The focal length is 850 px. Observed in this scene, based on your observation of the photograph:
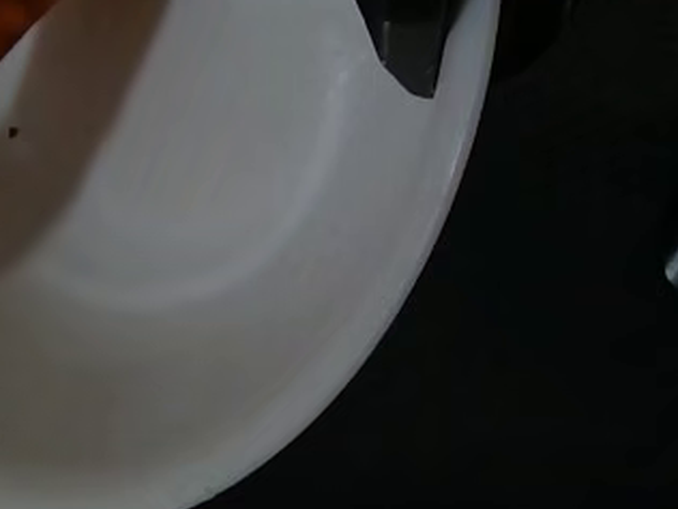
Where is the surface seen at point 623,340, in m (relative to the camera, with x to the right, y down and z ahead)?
(0.194, 0.058, 0.576)

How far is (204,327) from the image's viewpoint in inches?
5.44

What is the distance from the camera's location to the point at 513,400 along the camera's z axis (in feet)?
1.962

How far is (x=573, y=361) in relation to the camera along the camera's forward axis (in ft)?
1.921

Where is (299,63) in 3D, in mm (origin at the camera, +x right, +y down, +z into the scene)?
(-6, -30, 132)

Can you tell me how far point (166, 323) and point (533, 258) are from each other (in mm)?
476

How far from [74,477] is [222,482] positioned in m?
0.031

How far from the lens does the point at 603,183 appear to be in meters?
0.574

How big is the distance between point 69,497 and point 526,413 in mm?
506

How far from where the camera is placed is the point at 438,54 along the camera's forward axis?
82 millimetres

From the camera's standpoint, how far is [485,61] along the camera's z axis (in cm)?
7.8

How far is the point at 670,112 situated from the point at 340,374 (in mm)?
528

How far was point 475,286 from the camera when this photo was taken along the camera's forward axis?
602 millimetres

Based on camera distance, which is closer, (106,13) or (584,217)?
(106,13)

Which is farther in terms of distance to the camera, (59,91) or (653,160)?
(653,160)

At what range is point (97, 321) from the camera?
0.493 feet

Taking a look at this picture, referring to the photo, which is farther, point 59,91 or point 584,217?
point 584,217
